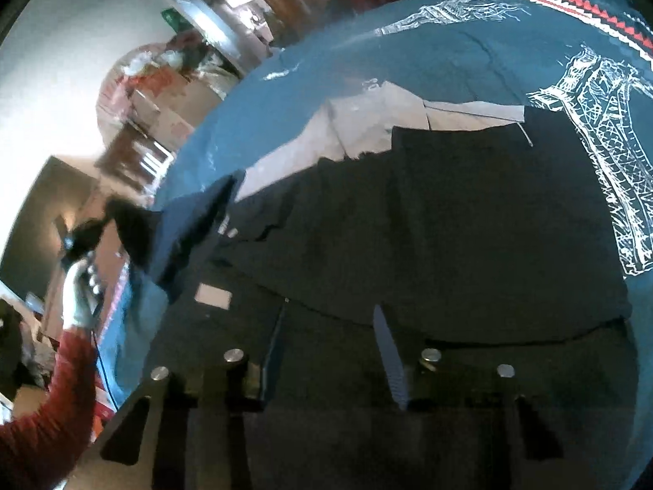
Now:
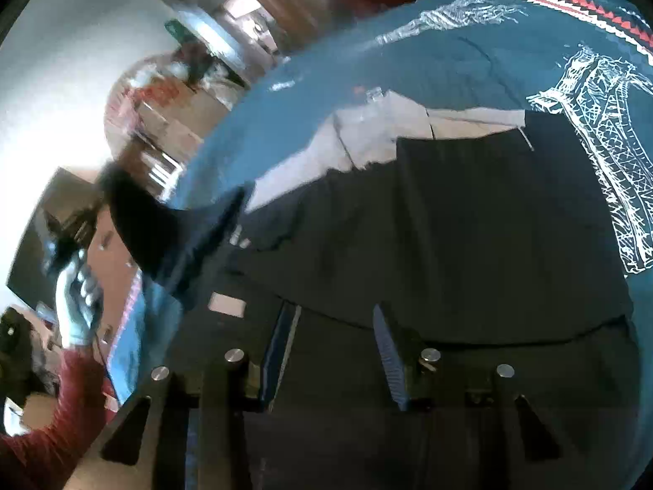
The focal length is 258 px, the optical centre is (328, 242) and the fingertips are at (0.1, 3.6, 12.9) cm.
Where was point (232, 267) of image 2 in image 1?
[220, 257]
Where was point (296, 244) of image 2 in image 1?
[285, 234]
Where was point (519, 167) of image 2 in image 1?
[517, 162]
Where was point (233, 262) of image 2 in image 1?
[220, 252]
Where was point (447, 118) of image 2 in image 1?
[445, 111]
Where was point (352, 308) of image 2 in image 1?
[344, 303]
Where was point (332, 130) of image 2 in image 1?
[325, 119]
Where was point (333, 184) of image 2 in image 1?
[325, 174]
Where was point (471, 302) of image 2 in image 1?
[468, 299]
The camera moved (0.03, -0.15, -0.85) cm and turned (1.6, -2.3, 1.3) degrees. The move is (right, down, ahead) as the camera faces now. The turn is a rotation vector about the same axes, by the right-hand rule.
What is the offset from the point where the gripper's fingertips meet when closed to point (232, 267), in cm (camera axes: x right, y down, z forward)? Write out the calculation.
Same point in image 1: (220, 257)
Lens distortion: small
Without the rotation = (220, 257) rotated by (-1.6, 2.3, -1.3) degrees = (232, 266)
Parallax in y = 266 − 267 = -1 px, too small to triangulate
Depth ≈ 30.0 cm
Right of the camera ≈ -11.8 cm
Down from the camera ≈ 3.0 cm
Offset = (right, down, depth) − fingertips = (-11.8, 3.0, 30.0) − (0.1, 3.6, 12.9) = (-11.9, -0.6, 17.1) cm
Would closing now pinch that exact spot? no
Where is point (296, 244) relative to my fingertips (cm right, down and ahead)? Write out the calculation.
Same point in image 1: (285, 234)
Lens distortion: small
Without the rotation = (285, 234) rotated by (-1.6, 2.3, -1.3) degrees = (296, 242)
Parallax in y = 242 − 244 = -2 px, too small to triangulate
Depth ≈ 25.4 cm
Right of the camera = (x − centre x) × depth / focal length = (296 − 328) × 25.4 / 258 = -3.2 cm
Down from the camera = (y − centre y) × depth / focal length = (244 − 242) × 25.4 / 258 = 0.2 cm
Offset = (right, down, depth) − fingertips = (-3.2, 0.2, 25.4) − (0.1, 3.6, 12.9) = (-3.3, -3.4, 12.5) cm
Would closing now pinch that exact spot? no
